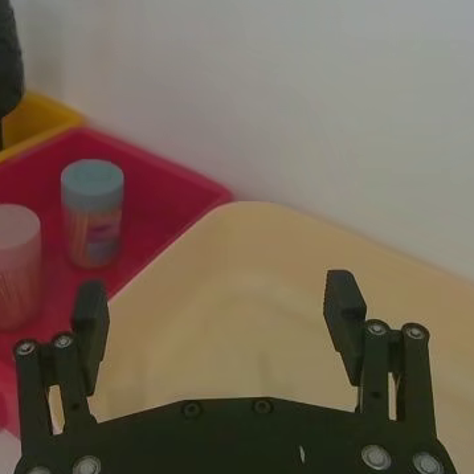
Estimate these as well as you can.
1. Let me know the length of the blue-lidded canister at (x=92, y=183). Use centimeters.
8.8
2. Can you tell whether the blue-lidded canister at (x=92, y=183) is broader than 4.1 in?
no
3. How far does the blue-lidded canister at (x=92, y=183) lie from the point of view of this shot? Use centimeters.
40.0
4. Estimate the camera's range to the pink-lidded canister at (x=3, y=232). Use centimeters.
34.1
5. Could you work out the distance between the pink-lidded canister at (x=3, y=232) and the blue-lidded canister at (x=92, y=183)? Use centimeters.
8.2
